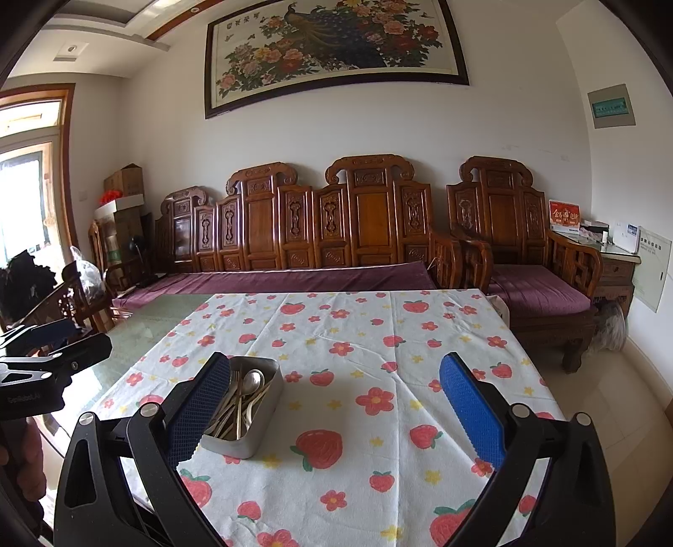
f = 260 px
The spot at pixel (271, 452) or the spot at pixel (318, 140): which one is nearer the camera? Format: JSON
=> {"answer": "spot at pixel (271, 452)"}
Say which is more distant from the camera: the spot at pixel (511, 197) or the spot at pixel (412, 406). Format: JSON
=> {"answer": "spot at pixel (511, 197)"}
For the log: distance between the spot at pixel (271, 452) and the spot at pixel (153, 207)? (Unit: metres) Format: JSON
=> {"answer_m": 2.26}
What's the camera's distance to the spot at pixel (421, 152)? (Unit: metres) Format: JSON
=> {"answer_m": 1.34}
